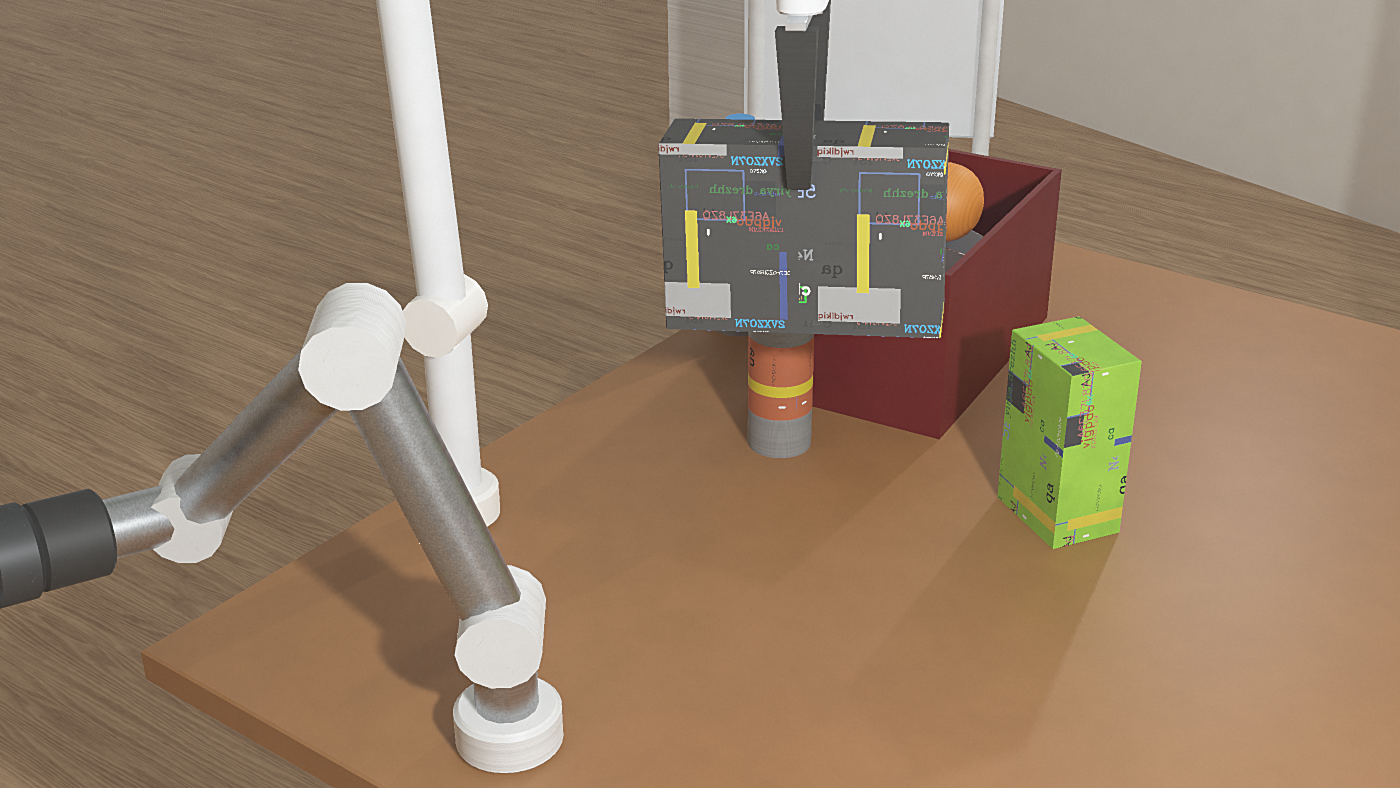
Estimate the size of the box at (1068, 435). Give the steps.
Physical span ≈ 19.6 cm
Opposite edges: (1058, 547), (1079, 316)
Span in pixels = √((1079 - 1058)² + (547 - 316)²) = 232 px
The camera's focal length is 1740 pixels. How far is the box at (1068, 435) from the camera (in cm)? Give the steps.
Distance from the camera = focal length · physical span / span in pixels = 1740 · 19.6 / 232 = 147.0 cm
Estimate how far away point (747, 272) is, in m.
1.270
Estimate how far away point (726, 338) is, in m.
1.832
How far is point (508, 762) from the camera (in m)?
1.221
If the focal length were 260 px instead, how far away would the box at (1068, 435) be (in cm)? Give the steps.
Distance from the camera = focal length · physical span / span in pixels = 260 · 19.6 / 232 = 22.0 cm
